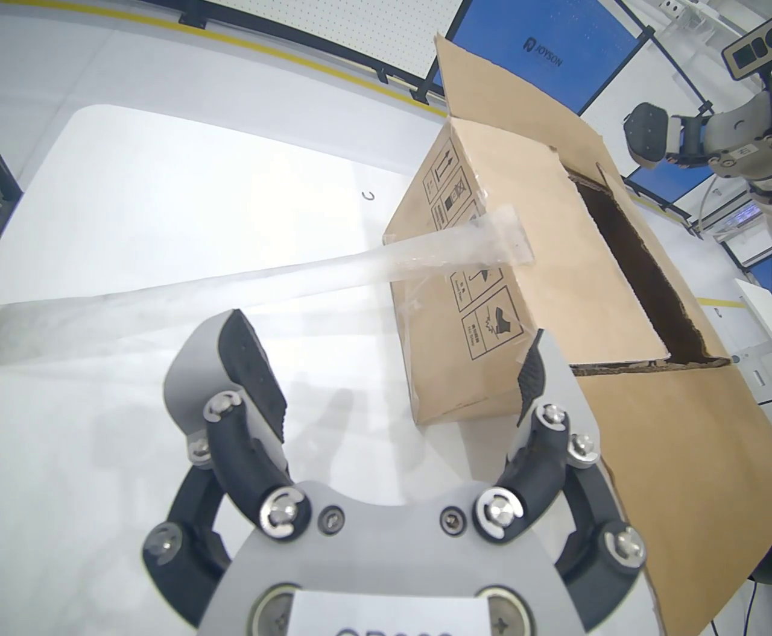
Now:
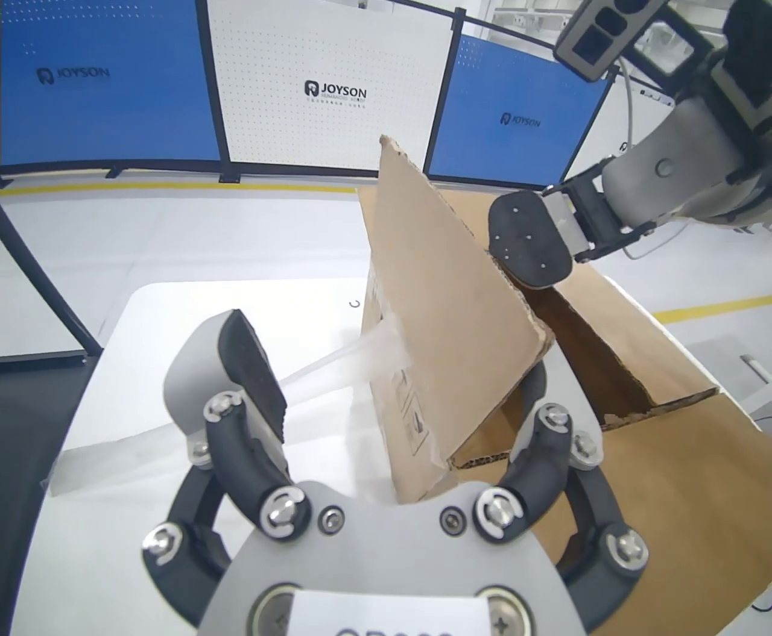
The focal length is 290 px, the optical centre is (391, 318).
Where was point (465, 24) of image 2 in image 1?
out of view
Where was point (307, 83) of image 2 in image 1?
out of view
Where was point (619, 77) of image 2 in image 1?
[649, 42]
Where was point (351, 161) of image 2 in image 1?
[349, 39]
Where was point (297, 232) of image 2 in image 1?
[272, 109]
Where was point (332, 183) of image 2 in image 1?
[320, 61]
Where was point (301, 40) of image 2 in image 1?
out of view
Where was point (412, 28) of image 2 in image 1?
out of view
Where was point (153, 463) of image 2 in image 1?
[104, 341]
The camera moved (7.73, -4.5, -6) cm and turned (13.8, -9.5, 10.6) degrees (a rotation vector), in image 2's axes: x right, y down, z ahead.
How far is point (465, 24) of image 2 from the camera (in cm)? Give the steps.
Match in image 1: out of view, so can't triangulate
Depth by eye ≈ 181.2 cm
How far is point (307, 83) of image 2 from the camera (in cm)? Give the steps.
Match in image 1: out of view, so can't triangulate
Depth by eye ≈ 182.9 cm
